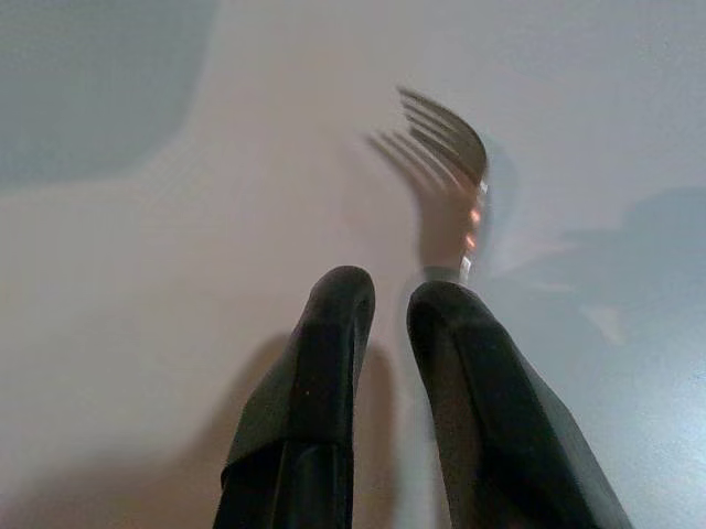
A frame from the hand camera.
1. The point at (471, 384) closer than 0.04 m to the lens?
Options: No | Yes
No
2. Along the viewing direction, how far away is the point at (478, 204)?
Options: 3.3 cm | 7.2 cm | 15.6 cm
15.6 cm
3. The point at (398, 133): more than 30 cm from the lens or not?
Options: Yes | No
No
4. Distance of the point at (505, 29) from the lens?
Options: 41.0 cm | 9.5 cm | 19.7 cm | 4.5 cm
19.7 cm
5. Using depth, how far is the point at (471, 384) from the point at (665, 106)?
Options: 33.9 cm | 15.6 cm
15.6 cm
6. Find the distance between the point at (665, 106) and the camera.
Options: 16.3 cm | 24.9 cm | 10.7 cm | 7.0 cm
16.3 cm
